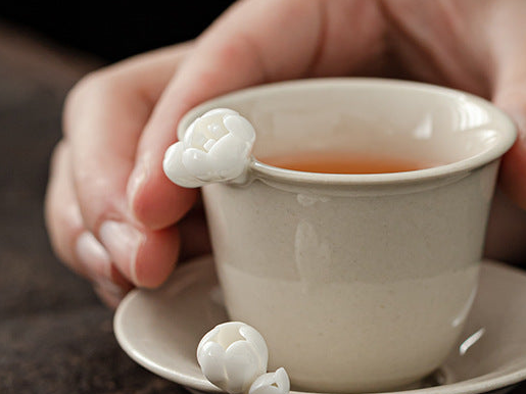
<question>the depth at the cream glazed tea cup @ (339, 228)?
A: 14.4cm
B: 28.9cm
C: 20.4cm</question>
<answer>B</answer>
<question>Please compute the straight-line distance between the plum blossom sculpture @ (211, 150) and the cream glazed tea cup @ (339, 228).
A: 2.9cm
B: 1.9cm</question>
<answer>A</answer>
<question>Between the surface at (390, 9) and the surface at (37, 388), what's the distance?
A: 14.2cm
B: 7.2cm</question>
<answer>A</answer>
